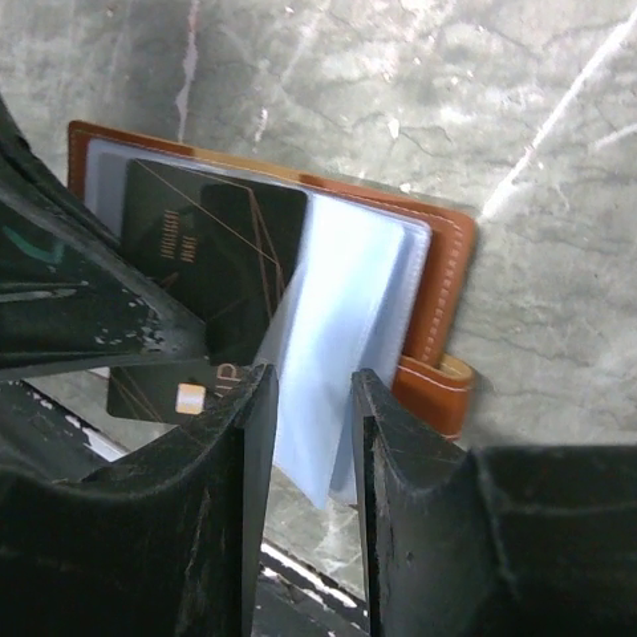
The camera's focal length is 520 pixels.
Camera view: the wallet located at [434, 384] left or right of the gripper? right
